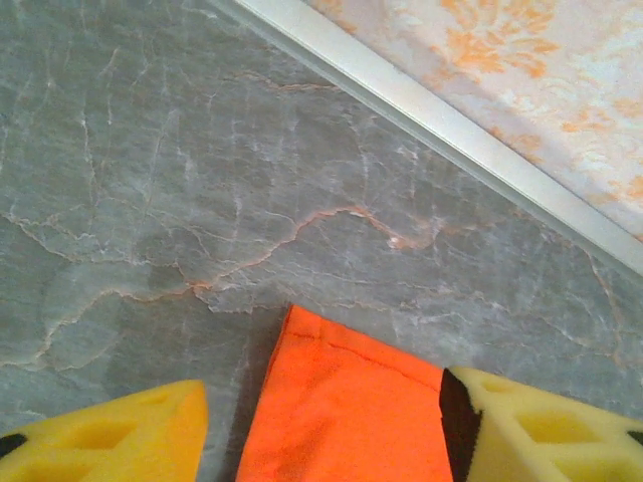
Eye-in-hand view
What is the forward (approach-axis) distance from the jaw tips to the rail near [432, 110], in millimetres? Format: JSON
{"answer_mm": 151}

